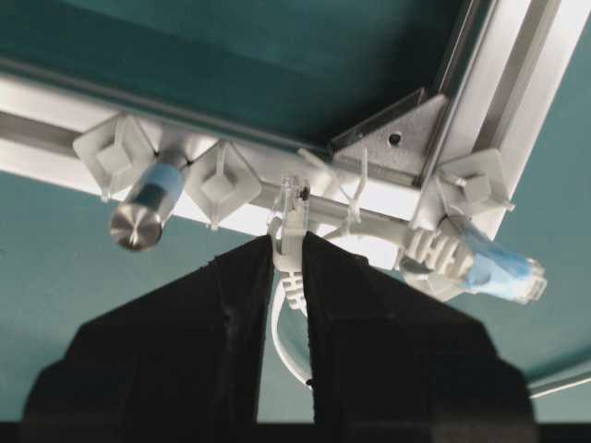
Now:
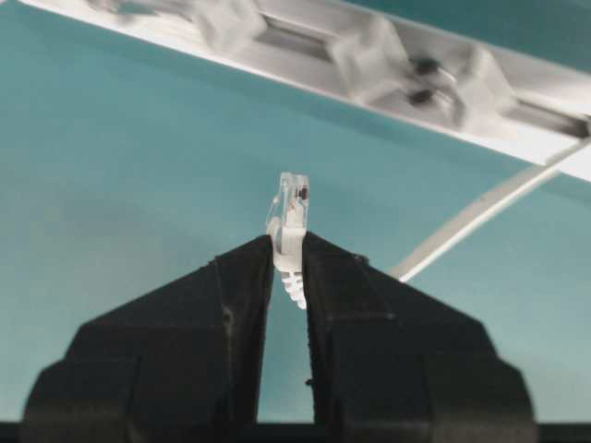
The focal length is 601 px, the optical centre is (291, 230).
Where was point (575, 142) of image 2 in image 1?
[66, 158]
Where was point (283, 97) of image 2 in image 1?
out of view
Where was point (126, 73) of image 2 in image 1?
out of view
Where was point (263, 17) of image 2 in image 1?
out of view
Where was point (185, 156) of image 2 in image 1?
out of view
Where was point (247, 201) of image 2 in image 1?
out of view
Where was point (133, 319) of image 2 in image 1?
on the gripper
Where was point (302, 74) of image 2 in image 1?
out of view
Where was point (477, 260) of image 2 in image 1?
[47, 266]
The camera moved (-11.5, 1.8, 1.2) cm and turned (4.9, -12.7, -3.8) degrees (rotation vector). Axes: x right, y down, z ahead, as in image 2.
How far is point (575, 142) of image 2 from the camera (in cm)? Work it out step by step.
Match in image 1: (66, 158)
Lens distortion: small
Without the rotation = (66, 158) rotated by (-4.9, 12.7, 3.8) degrees = (213, 203)
Disparity in x = 213 - 575 = -362 px
Pixels from centre = 213 - 291 = -78 px
Depth = (focal length · move right - pixels from centre · move ahead) / disparity = (601 · (-11.5) - (-78) · 1.2) / (-362) = (-6911.5 - (-93.6)) / (-362) = -6817.9 / (-362) = 18.8 cm
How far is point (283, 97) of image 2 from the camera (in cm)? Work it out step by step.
Match in image 1: out of view, so can't triangulate
Depth ≈ 23.2 cm
